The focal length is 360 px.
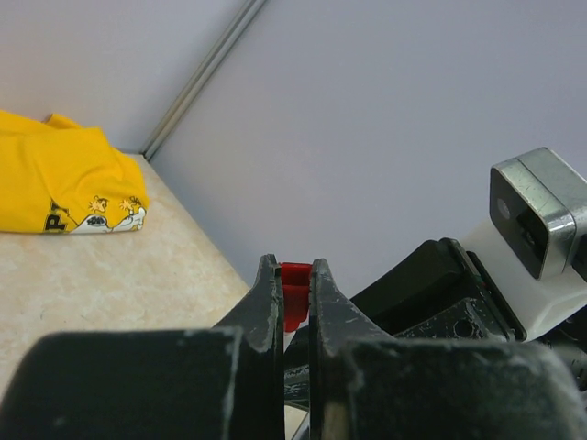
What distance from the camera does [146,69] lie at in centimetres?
75.7

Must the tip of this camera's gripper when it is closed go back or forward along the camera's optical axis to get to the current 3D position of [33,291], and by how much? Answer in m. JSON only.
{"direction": "forward", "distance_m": 0.305}

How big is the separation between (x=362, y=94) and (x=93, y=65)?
1.722ft

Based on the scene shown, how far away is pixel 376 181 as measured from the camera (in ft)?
2.43

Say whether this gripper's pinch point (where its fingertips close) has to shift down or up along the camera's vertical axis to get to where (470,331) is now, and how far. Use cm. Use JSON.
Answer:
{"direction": "down", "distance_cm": 2.6}

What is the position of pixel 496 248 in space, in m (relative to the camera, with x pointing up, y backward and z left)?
(-0.013, -0.164, -0.091)

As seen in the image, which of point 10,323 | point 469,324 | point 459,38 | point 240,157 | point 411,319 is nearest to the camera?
point 469,324

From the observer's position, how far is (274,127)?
0.82 metres

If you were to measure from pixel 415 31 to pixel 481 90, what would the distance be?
0.17 meters

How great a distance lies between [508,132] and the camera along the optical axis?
0.64m

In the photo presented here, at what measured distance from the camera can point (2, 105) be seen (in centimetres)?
61.2

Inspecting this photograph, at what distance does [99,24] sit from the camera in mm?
614

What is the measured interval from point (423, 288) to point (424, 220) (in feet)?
1.91

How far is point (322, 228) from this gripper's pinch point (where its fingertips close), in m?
0.65

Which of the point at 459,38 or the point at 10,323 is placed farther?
the point at 459,38

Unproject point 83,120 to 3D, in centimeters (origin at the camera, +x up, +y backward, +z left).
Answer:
(21.2, -74.9, 45.5)

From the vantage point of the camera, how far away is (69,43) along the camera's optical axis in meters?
0.60

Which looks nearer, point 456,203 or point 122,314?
point 122,314

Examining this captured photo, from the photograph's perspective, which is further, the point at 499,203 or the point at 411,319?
the point at 411,319

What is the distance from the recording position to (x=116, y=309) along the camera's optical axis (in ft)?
1.71

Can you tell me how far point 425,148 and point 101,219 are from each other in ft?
1.95

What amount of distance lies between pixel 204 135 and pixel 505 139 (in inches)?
25.98

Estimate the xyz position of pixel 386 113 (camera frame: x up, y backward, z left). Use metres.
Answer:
(0.217, -0.720, -0.178)

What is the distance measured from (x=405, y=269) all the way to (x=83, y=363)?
0.16 meters

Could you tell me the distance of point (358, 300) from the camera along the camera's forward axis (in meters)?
0.18

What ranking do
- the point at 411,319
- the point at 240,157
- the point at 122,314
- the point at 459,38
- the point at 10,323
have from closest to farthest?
the point at 411,319 < the point at 10,323 < the point at 122,314 < the point at 459,38 < the point at 240,157

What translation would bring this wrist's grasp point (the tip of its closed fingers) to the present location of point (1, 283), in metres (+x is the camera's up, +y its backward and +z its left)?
(-0.058, -0.284, 0.364)
